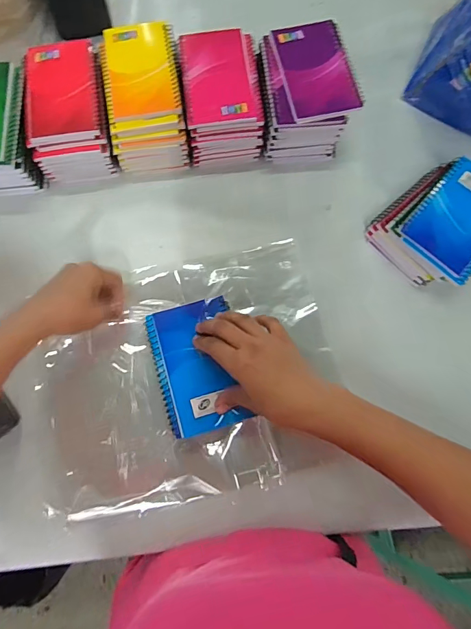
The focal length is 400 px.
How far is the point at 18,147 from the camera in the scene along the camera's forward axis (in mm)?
423

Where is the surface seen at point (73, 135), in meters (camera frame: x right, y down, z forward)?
(-0.190, -0.211, 0.427)

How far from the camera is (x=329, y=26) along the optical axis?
47.0 cm

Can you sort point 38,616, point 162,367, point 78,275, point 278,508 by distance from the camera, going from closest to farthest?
1. point 78,275
2. point 162,367
3. point 278,508
4. point 38,616

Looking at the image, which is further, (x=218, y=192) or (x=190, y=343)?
(x=218, y=192)

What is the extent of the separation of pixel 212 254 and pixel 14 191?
0.277 m

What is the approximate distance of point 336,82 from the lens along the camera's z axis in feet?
1.507

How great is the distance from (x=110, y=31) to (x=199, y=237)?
27.9 centimetres

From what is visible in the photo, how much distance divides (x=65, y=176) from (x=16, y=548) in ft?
1.428

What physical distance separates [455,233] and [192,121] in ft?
1.078

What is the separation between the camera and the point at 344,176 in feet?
1.715

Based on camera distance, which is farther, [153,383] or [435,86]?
[435,86]

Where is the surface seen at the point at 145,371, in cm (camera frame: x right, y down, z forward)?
(-10.2, 5.9, 44.2)

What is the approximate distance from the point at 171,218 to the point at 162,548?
38.3cm

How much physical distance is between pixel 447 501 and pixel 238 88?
45.1cm

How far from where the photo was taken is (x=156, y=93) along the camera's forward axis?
439mm

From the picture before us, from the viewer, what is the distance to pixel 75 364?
1.532 ft

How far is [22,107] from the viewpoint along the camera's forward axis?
42.5cm

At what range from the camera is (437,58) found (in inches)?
19.84

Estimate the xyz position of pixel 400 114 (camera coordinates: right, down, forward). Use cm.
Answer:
(23.3, -28.9, 56.9)

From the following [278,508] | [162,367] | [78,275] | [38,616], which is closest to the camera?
[78,275]

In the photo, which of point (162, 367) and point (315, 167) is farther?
point (315, 167)

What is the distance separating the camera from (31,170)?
454mm
